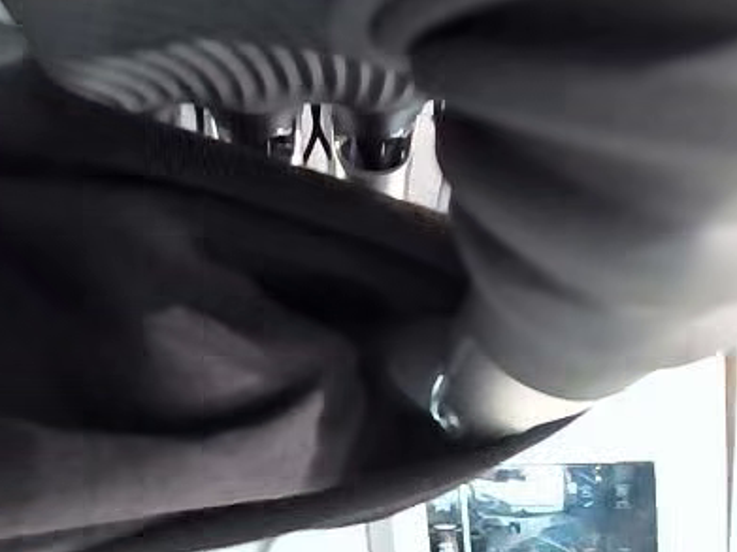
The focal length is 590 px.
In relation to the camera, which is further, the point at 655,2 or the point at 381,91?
the point at 381,91

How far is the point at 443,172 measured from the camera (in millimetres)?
76

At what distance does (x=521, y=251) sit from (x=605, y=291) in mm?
10

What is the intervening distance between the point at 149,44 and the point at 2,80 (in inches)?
1.54

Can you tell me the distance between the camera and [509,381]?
8.6 centimetres

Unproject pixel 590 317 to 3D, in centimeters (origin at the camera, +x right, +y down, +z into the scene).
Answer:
(2.6, 0.5, 7.0)

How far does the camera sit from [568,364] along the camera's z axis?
0.08 meters

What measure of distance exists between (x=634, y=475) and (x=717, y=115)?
0.22 meters

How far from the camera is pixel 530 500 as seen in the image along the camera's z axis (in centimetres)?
24.2

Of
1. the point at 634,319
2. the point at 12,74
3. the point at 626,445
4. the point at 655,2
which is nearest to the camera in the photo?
the point at 655,2

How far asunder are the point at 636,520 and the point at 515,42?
24.0 centimetres

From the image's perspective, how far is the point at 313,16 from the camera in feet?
0.22

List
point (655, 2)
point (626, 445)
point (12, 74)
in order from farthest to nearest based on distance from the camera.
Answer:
point (626, 445) → point (12, 74) → point (655, 2)

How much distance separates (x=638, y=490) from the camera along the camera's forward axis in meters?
0.24

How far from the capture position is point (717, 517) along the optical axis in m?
0.24

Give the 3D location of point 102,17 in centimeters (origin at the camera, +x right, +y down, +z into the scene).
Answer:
(-3.0, -2.9, 6.9)

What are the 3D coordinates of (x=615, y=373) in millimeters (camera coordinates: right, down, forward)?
(33, 13, 79)

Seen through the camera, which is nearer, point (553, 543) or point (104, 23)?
point (104, 23)

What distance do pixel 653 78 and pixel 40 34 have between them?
0.219 feet

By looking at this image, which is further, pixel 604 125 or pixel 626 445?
pixel 626 445

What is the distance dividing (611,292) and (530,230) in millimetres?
11

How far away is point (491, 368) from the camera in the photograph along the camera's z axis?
0.09 metres

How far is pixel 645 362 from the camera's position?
7.7 cm
